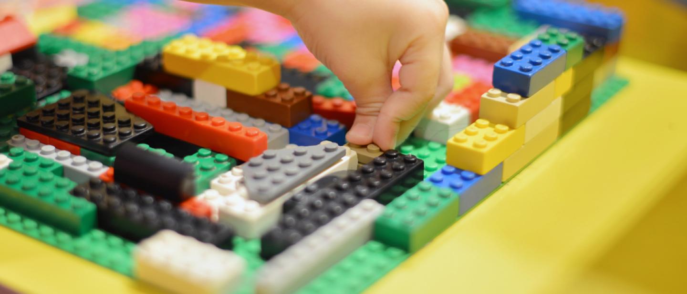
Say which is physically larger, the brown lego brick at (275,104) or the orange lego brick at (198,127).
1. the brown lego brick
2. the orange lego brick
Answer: 2. the orange lego brick
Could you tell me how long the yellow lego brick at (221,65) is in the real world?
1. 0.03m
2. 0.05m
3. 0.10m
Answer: 2. 0.05m
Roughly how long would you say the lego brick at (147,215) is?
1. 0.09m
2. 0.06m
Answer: 2. 0.06m
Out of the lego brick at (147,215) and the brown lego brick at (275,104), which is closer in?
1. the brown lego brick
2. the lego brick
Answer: 2. the lego brick
